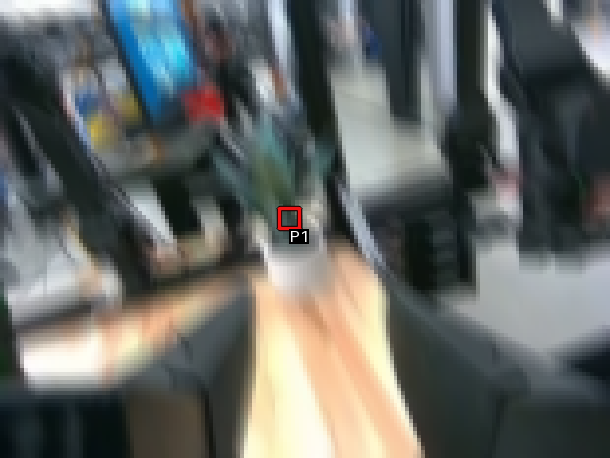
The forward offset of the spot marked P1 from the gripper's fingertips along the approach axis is 42.0 cm.
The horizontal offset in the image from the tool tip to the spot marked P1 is 0.7 cm left.
